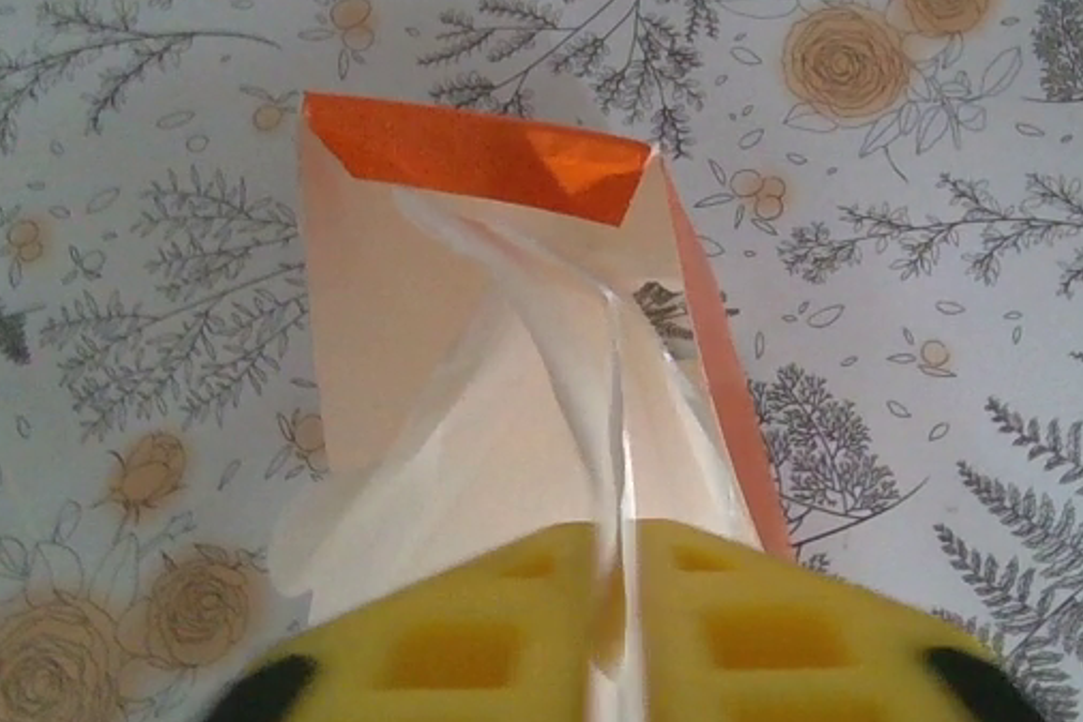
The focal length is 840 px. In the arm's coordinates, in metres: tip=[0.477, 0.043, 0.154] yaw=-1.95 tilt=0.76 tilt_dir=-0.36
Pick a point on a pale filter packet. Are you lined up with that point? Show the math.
Pale filter packet: at (476, 157)
Spot straight below the gripper: (622, 537)
Error right in the image ≈ -0.018 m
Error up in the image ≈ 0.052 m
Image right, in the arm's axes = (cos(yaw), sin(yaw)) = (cos(-1.95), sin(-1.95)) = (-0.370, -0.929)
Image up, in the arm's axes = (-sin(yaw), cos(yaw)) = (0.929, -0.370)
Move = error right · image right + error up · image up = -0.018 · (-0.370, -0.929) + 0.052 · (0.929, -0.370) = (0.055, -0.003) m
Goal = tip + move = (0.477, 0.043) + (0.055, -0.003) = (0.532, 0.040) m
Length of the move = √(0.055² + (-0.003)²) = 0.055 m
Lined up (within 0.02 m)? 0.055 ≥ 0.02, so no
